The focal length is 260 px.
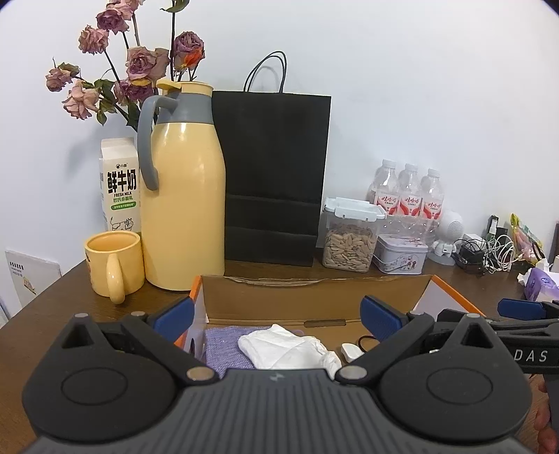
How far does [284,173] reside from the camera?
471 mm

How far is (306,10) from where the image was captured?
447 millimetres

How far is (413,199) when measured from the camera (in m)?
0.547

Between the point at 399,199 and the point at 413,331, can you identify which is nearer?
the point at 413,331

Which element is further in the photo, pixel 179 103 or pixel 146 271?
pixel 146 271

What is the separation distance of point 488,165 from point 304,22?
24.91 inches

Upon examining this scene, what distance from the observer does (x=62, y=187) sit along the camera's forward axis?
22.99 inches

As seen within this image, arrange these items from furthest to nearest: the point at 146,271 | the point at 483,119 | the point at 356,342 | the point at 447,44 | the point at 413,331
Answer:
the point at 483,119 → the point at 447,44 → the point at 146,271 → the point at 356,342 → the point at 413,331

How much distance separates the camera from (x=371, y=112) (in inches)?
20.96

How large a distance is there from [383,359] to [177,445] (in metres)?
0.059

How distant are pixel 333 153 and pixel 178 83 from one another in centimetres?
37.6

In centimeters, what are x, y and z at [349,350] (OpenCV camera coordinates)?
(8.1, 13.3, 26.7)

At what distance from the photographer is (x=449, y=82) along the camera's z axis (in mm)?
490

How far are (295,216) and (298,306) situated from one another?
0.691 feet

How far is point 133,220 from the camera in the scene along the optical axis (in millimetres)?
452

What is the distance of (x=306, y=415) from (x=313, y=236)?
0.462 m

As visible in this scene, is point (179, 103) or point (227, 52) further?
point (227, 52)

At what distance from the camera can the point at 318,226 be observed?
0.539 meters

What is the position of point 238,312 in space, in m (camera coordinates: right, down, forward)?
(-0.049, 0.099, 0.315)

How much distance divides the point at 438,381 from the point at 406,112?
640mm

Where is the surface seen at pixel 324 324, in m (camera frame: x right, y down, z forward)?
(0.062, 0.122, 0.332)

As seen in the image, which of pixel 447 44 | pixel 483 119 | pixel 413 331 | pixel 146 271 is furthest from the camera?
pixel 483 119

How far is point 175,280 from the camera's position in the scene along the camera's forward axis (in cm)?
37.2
